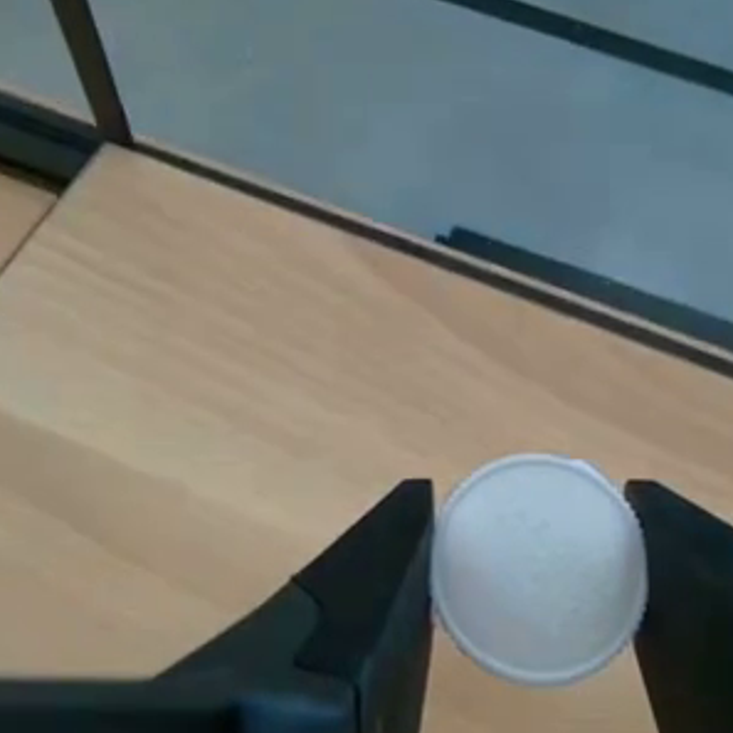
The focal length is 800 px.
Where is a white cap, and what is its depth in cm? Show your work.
Pixel: (536, 554)
Edge pixels: (538, 455), (538, 684)
Size in pixels = 684 - 455 = 229 px
Actual size ≈ 2.6 cm
Depth = focal length × actual size / size in pixels = 800 × 2.6 / 229 = 9.1 cm
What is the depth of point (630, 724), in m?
0.177
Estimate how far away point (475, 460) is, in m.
0.202
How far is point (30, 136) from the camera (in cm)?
26.8
